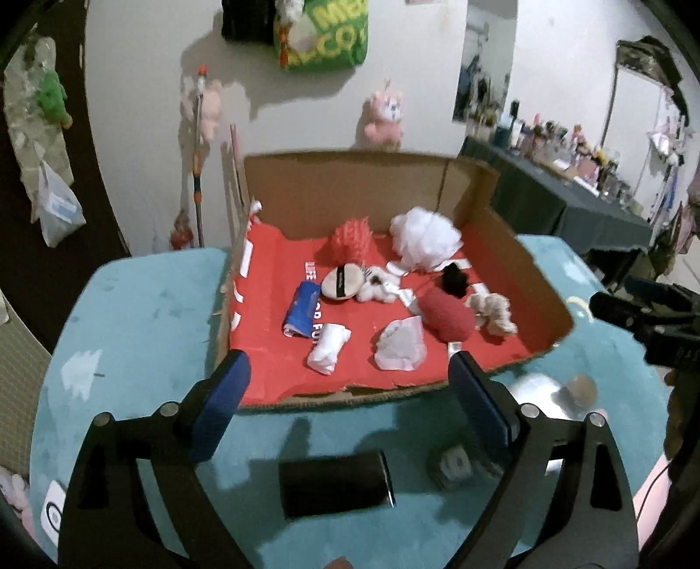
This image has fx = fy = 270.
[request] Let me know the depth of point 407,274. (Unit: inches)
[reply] 14.2 inches
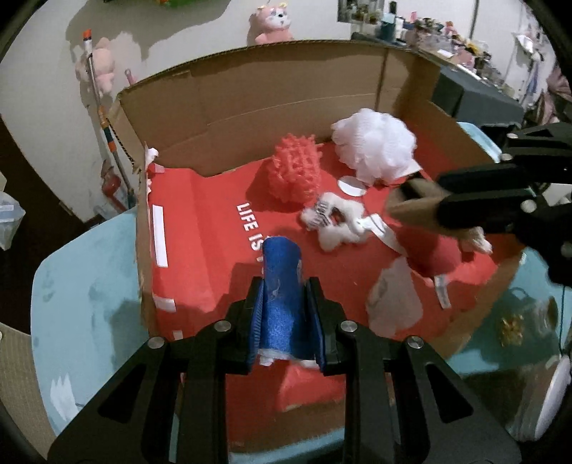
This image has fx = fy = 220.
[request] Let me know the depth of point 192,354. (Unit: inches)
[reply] 2.4 inches
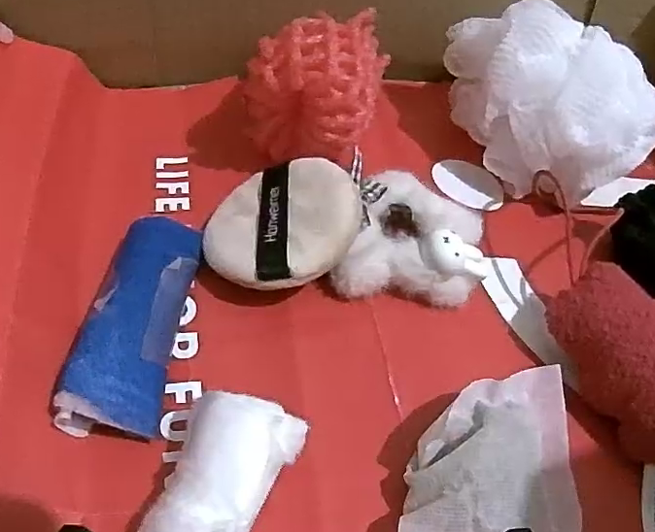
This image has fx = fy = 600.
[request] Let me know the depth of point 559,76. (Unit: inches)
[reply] 8.4 inches
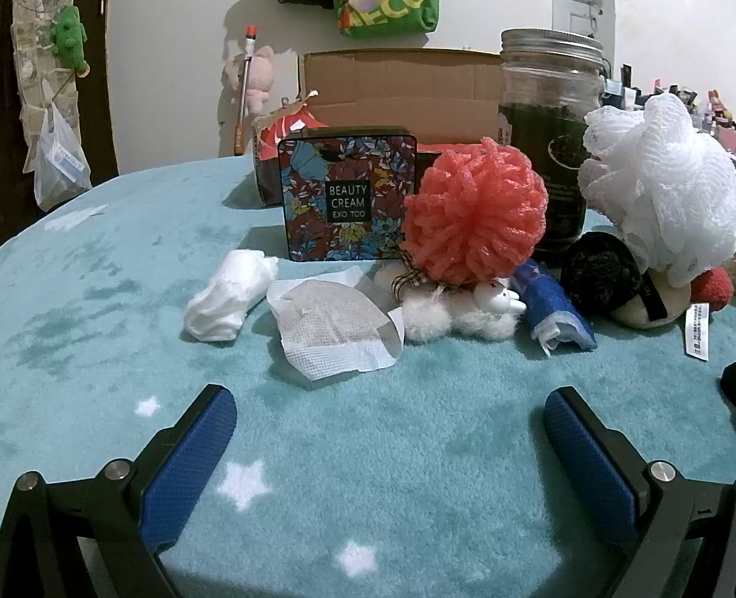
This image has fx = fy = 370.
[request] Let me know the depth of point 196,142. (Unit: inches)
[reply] 48.6 inches
